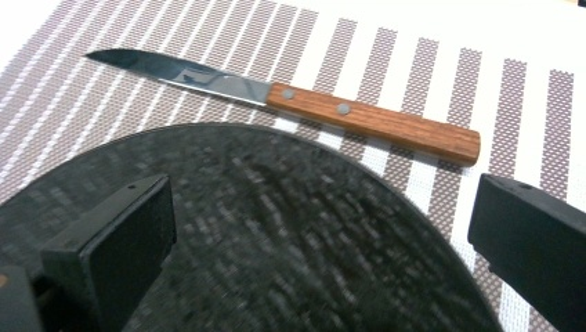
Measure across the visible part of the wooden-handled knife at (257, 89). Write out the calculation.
Real size: about 19.4 cm
Endpoints: (110, 48), (478, 151)
Size in pixels = sqrt((478 - 110)^2 + (151 - 48)^2) = 382 px
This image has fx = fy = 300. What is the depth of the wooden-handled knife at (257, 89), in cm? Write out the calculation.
Depth = focal length * real size / size in pixels = 300 * 19.4 / 382 = 15.2 cm
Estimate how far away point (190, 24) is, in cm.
17.1
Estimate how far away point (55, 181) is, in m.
0.116
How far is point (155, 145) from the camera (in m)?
0.122
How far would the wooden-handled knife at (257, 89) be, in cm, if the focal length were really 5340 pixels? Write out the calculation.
Depth = focal length * real size / size in pixels = 5340 * 19.4 / 382 = 271.2 cm
